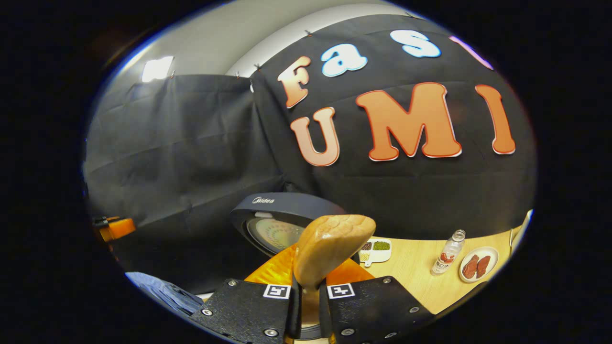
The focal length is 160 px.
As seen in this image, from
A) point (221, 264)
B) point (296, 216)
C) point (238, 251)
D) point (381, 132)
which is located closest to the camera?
point (296, 216)

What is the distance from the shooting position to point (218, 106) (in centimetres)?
84.1

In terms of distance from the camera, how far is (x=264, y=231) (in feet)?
0.82

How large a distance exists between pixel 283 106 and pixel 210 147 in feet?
1.74

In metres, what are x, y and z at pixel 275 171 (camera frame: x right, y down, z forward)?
(-0.212, -0.026, 1.032)

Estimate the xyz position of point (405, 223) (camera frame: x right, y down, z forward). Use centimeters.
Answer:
(42.1, 23.2, 52.5)

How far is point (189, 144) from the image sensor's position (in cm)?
69.3

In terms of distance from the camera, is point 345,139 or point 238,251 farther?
point 238,251

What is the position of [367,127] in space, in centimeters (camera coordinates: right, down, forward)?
(24.1, -21.3, 54.3)

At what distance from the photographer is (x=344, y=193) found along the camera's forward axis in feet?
2.31

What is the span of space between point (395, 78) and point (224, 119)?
3.324ft

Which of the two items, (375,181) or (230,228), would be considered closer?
(375,181)

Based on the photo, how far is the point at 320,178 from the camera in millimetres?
779

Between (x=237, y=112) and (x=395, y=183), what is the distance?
1.09 meters

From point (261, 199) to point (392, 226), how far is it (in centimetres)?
61.9

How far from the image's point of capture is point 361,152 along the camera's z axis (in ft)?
1.94

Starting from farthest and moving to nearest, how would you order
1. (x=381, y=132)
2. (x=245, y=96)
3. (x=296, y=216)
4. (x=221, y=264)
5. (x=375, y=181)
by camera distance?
(x=245, y=96)
(x=221, y=264)
(x=375, y=181)
(x=381, y=132)
(x=296, y=216)

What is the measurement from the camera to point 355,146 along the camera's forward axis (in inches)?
23.75

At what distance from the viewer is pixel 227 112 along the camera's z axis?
89.1cm

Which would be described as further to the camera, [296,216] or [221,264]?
[221,264]

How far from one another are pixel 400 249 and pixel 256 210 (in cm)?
58.6

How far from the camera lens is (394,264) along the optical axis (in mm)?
383

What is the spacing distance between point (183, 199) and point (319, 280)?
3.154 feet
